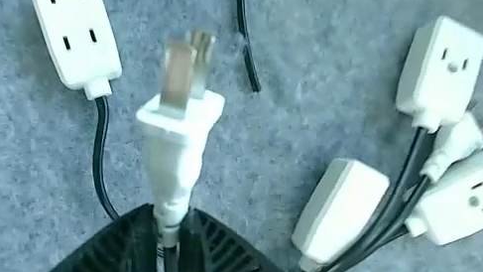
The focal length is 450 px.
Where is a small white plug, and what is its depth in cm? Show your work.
Pixel: (459, 139)
Edge pixels: (423, 165), (478, 126)
Apparent size = sqrt((478 - 423)^2 + (165 - 126)^2) = 67 px
Actual size: about 3.4 cm
Distance from the camera = focal length * actual size / apparent size = 450 * 3.4 / 67 = 22.8 cm
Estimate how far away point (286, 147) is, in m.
0.230
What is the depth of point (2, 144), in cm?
21.4
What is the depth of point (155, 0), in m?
0.228
